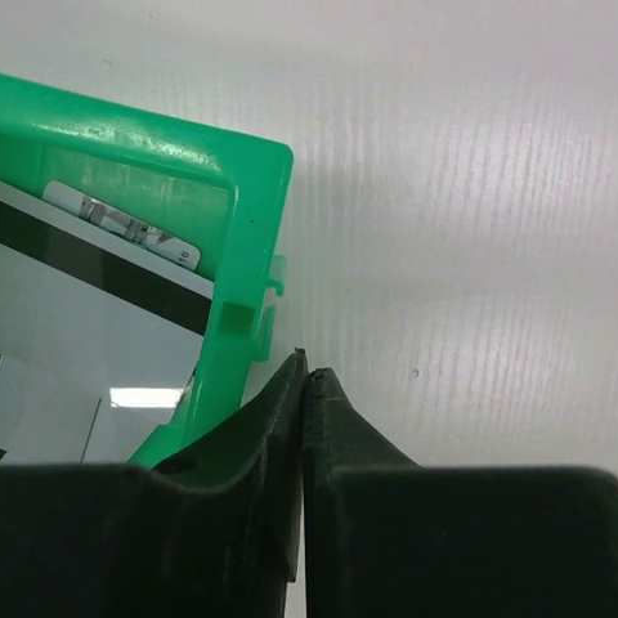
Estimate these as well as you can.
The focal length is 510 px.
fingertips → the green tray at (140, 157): 7.9 cm
